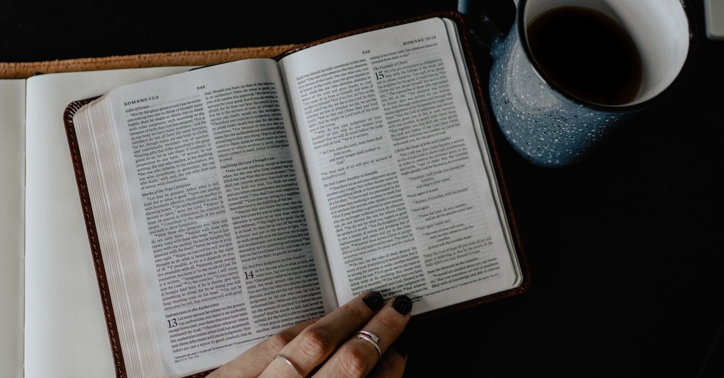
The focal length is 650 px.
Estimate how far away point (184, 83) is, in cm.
39.7
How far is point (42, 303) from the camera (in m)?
0.41
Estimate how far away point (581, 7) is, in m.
0.37
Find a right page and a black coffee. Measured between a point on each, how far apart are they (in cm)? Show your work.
Right page: pixel (402, 167), depth ≈ 39.8 cm
Black coffee: pixel (586, 54), depth ≈ 37.6 cm
Gap in the image plane ≈ 12.4 cm
Depth gap = 39.8 - 37.6 = 2.2 cm
Distance = √(gap in the image plane² + depth gap²) = √(12.4² + 2.2²) = 12.6 cm
